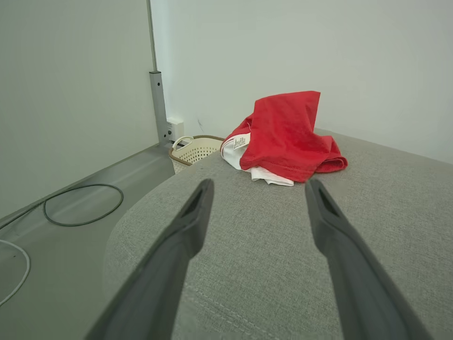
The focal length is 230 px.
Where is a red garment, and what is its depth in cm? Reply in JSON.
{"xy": [288, 150], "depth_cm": 32.2}
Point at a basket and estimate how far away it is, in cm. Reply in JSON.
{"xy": [205, 144], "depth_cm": 88.7}
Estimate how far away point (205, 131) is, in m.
0.91
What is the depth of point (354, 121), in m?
0.63
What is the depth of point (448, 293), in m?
0.19
